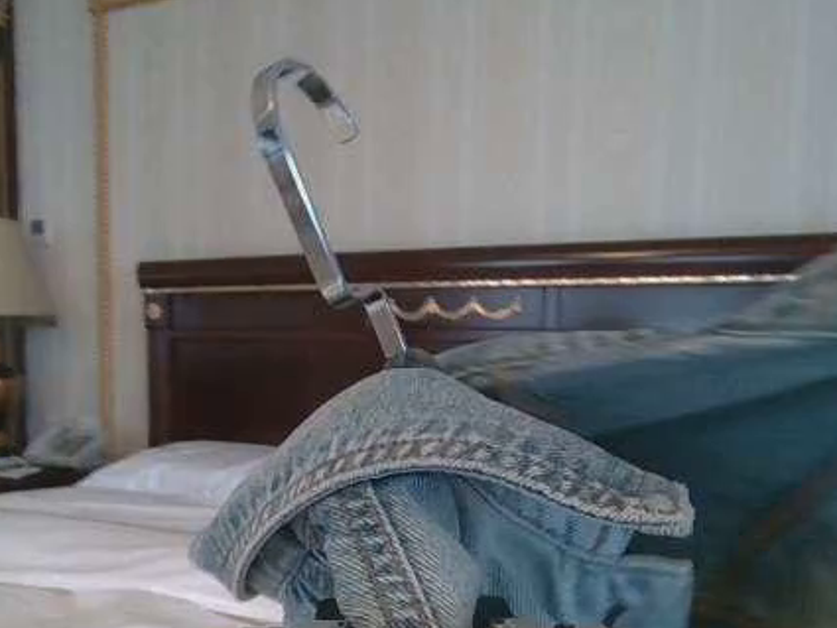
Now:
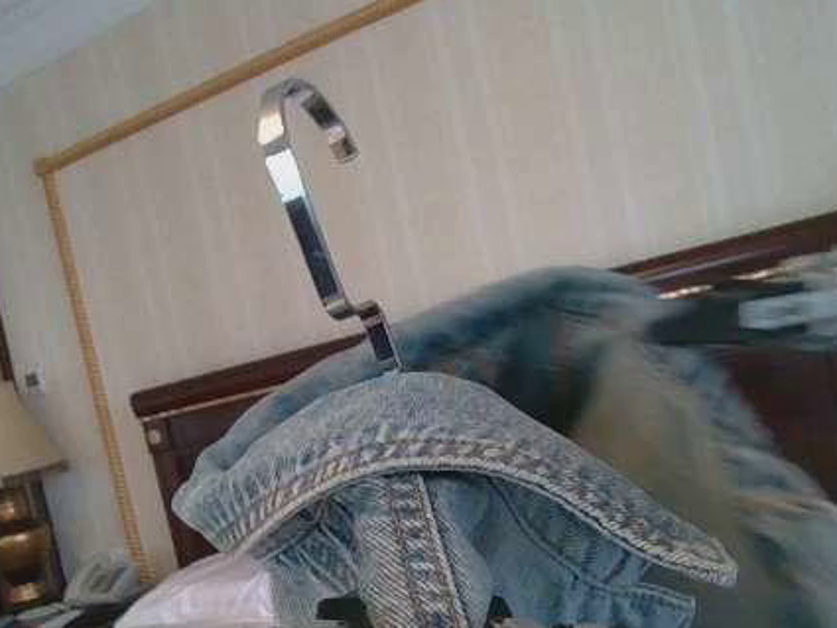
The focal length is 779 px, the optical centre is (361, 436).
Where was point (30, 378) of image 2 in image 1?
[36, 225]
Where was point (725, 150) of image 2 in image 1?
[809, 145]
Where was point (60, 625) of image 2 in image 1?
[16, 476]
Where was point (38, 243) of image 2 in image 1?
[75, 84]
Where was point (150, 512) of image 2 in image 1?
[131, 386]
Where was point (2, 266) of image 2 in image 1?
[32, 101]
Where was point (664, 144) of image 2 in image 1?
[749, 125]
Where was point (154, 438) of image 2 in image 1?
[153, 312]
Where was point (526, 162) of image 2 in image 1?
[604, 112]
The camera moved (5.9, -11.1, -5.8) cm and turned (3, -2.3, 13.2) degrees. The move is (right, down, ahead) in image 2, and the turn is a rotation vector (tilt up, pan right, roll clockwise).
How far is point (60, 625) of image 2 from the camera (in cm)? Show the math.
In image 1: (16, 476)
Lens distortion: small
Without the rotation = (16, 476) rotated by (-3, 2.3, -13.2) degrees = (73, 589)
Disparity in y = 589 - 625 = -36 px
Pixels from centre = 589 - 436 = 153 px
Depth = (focal length * move down - pixels from centre * move ahead) / disparity = (779 * (-11.1) - 153 * (-5.8)) / (-36) = (-8646.9 - (-887.4)) / (-36) = -7759.5 / (-36) = 215.5 cm
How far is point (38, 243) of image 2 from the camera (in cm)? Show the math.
In image 1: (75, 84)
Lens distortion: small
Without the rotation = (75, 84) rotated by (-3, 2.3, -13.2) degrees = (50, 204)
Disparity in y = 204 - 243 = -39 px
Pixels from centre = 204 - 436 = -232 px
Depth = (focal length * move down - pixels from centre * move ahead) / disparity = (779 * (-11.1) - (-232) * (-5.8)) / (-39) = (-8646.9 - 1345.6) / (-39) = -9992.5 / (-39) = 256.2 cm
